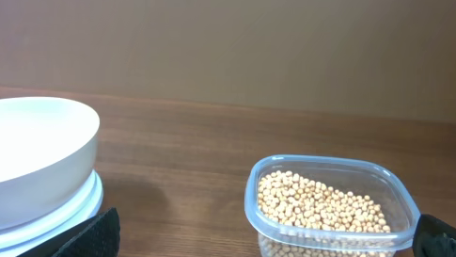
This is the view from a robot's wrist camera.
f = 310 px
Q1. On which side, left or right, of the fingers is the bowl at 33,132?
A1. left

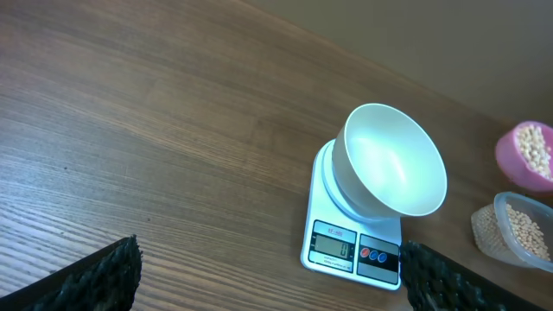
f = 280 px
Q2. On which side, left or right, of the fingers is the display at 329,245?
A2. right

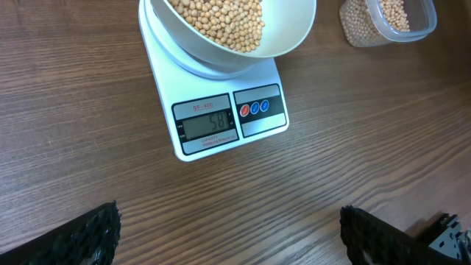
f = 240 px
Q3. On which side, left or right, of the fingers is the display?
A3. left

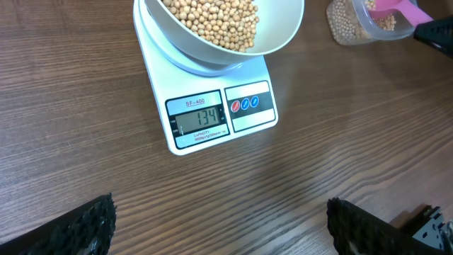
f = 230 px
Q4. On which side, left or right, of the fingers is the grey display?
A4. left

